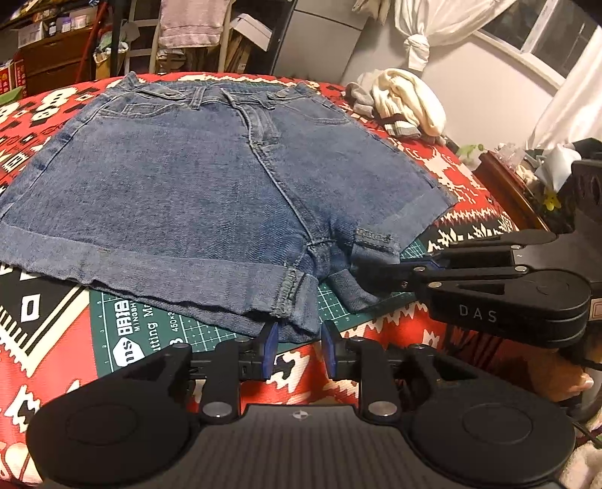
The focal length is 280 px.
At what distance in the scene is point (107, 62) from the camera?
98.3cm

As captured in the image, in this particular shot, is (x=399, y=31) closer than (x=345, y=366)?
No

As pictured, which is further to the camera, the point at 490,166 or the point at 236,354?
the point at 490,166

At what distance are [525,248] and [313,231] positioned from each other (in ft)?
0.51

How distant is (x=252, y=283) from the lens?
174mm

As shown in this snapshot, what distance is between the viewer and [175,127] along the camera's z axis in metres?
0.26

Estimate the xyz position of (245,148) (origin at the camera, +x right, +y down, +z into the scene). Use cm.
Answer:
(-5.7, -11.5, 26.8)

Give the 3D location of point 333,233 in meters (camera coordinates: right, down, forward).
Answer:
(0.024, -0.021, 0.211)

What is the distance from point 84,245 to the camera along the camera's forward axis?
15.7 centimetres

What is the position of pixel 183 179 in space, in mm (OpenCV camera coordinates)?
(-103, -71, 221)

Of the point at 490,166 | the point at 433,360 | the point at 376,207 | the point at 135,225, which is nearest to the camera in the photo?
the point at 433,360

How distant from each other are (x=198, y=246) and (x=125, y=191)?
8.7cm

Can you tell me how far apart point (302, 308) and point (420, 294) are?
0.07 metres

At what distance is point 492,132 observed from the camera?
100.3 cm

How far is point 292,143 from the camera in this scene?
0.30m

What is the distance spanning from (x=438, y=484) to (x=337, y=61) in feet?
6.72

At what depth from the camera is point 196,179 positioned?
8.89 inches

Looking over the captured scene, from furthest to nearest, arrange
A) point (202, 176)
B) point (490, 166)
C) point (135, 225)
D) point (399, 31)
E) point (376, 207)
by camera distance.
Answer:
1. point (399, 31)
2. point (490, 166)
3. point (376, 207)
4. point (202, 176)
5. point (135, 225)

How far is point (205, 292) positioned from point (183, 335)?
0.03 metres

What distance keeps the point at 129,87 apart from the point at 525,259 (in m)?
0.48

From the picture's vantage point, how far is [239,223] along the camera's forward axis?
21.1 centimetres

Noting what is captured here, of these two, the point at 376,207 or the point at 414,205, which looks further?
the point at 414,205

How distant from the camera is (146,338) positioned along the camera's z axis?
147 millimetres
